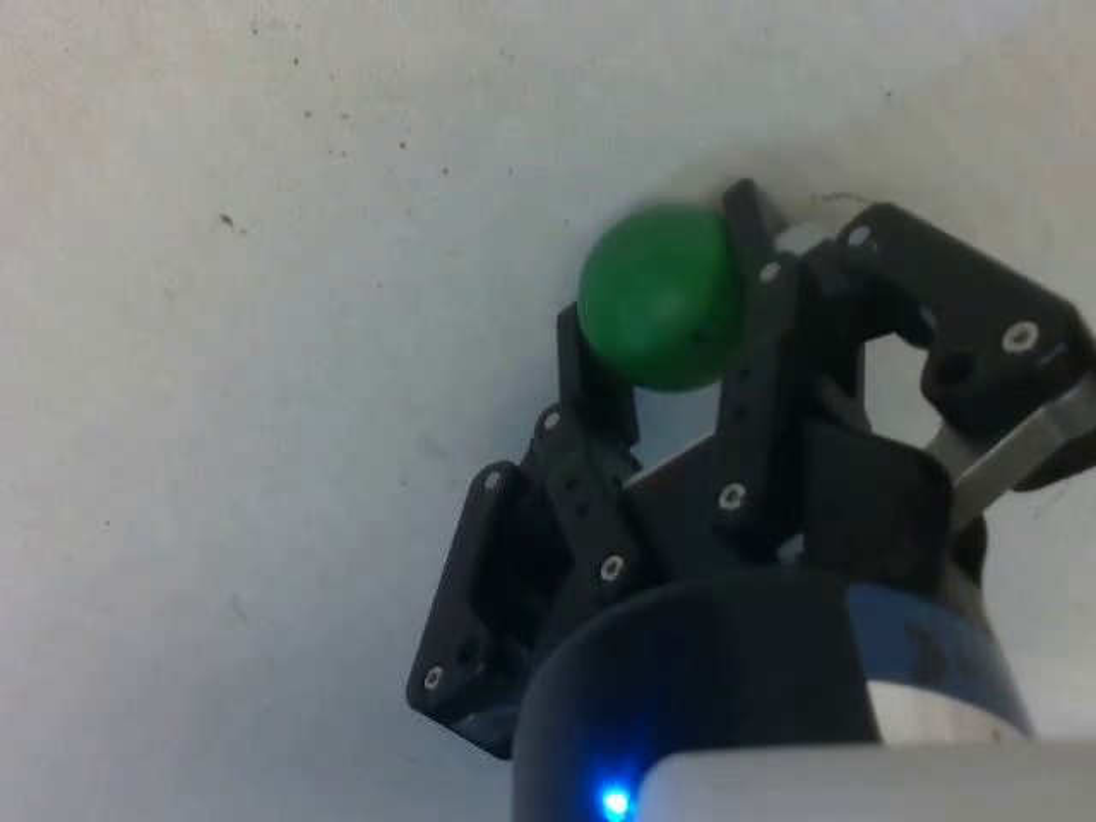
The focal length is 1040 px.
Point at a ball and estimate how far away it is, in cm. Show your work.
Position in the image: (663, 300)
Edge pixels: (661, 202), (661, 391)
Span in the image = 391 − 202 = 189 px
Actual span ≈ 4.4 cm
Distance from the camera = focal length × actual span ÷ span in the image = 1040 × 4.4 ÷ 189 = 24.2 cm
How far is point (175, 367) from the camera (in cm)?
28.4
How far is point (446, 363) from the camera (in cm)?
28.5
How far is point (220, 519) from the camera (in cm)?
32.3
